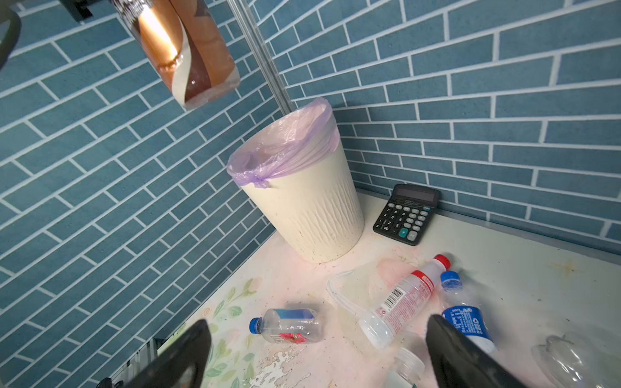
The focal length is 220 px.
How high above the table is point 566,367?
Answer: 4.3 centimetres
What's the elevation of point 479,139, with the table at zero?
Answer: 17.8 centimetres
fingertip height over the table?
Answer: 35.3 centimetres
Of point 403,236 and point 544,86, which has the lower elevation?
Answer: Point 403,236
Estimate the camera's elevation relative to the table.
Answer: 44.2 centimetres
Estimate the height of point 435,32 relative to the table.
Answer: 35.4 centimetres
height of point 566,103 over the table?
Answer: 23.5 centimetres
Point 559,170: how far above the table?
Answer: 13.1 centimetres
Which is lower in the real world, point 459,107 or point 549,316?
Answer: Point 549,316
